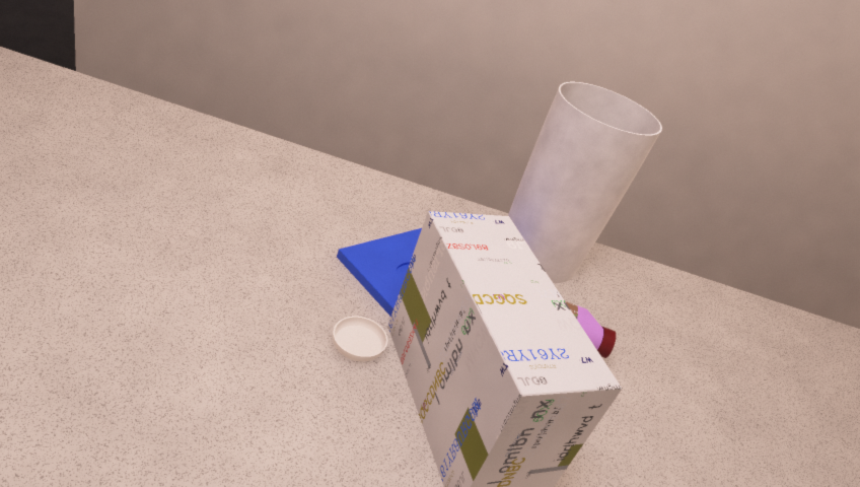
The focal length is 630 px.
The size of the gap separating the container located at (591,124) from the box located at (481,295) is 136 mm.
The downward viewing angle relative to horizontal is 34 degrees.
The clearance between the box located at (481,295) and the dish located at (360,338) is 10 mm.
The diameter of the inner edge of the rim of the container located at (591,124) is 115 mm.
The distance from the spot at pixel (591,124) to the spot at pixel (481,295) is 267 mm.
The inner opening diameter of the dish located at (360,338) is 48 mm.
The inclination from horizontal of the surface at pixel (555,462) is 90 degrees.
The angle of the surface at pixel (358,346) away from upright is 90 degrees.
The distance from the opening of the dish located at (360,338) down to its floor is 9 mm.
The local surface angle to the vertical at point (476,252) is 90 degrees.
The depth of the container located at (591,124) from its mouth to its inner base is 205 mm.
